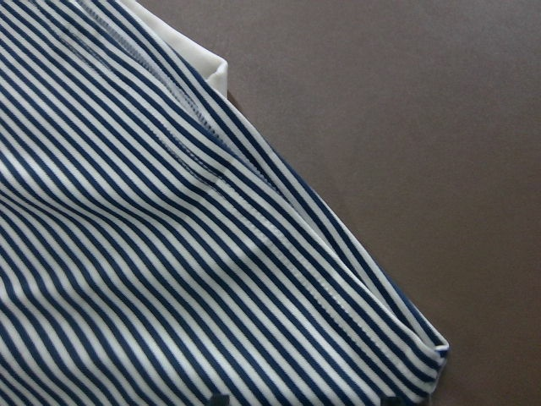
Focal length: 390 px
Q1. Which one is less deep in the scene, the spot at pixel <445, 140> or the spot at pixel <424, 359>? Reply in plain English.
A1. The nearer one is the spot at pixel <424, 359>.

Q2. Is the camera closer to the spot at pixel <157, 302> than to the spot at pixel <280, 83>? (Y/N)
A2. Y

Q3. For the log: distance between the spot at pixel <231, 293> and the spot at pixel <439, 343>? Reply in plain English.
A3. Approximately 9.3 cm.

Q4. Between the spot at pixel <103, 382> and the spot at pixel <157, 302>, what's the distance? Reply in plain English.
A4. Roughly 4.1 cm in a straight line.

Q5. Compute the depth of the spot at pixel <439, 343> in camera coordinates. Reply in plain English.
A5. Roughly 16.5 cm from the viewpoint.

Q6. Work out how far the spot at pixel <231, 293> is from the camera's viewpoint. Reply in plain English.
A6. Estimated at 18.0 cm.

